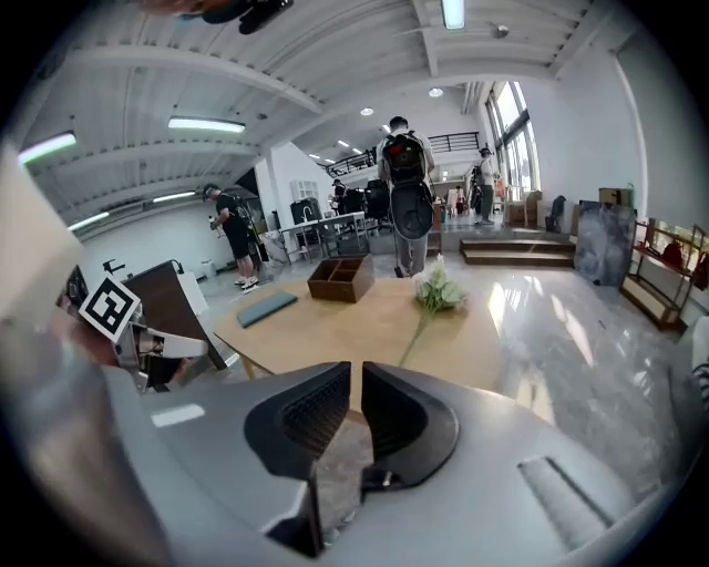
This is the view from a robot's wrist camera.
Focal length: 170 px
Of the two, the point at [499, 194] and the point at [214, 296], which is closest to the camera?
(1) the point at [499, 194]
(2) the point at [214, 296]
(2)
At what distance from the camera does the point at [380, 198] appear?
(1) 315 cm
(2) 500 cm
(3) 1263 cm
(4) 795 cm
(1)
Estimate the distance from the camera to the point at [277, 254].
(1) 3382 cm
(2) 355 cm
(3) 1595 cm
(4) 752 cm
(2)
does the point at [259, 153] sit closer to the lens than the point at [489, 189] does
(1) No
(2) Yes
(1)
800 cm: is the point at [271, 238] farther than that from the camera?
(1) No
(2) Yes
(1)
